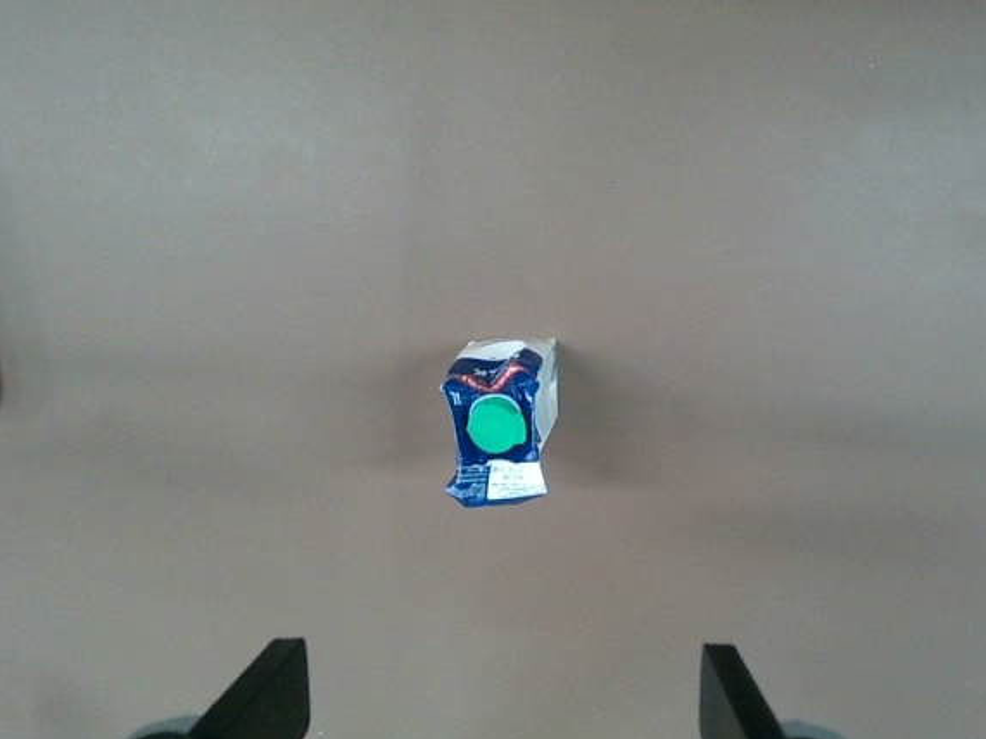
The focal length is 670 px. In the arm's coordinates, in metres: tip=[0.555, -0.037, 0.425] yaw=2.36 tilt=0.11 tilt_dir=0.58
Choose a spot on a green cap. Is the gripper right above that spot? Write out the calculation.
Green cap: pixel (494, 423)
Spot straight below the gripper: (541, 430)
Error right in the image ≈ -0.027 m
Error up in the image ≈ 0.007 m
Image right, in the arm's axes = (cos(yaw), sin(yaw)) = (cos(2.36), sin(2.36)) = (-0.710, 0.704)
Image up, in the arm's axes = (-sin(yaw), cos(yaw)) = (-0.704, -0.710)
Move = error right · image right + error up · image up = -0.027 · (-0.710, 0.704) + 0.007 · (-0.704, -0.710) = (0.014, -0.024) m
New position = tip + move = (0.555, -0.037) + (0.014, -0.024) = (0.569, -0.061) m
Length of the move = √(0.014² + (-0.024)²) = 0.028 m
Lined up (within 0.02 m)? 0.028 ≥ 0.02, so no
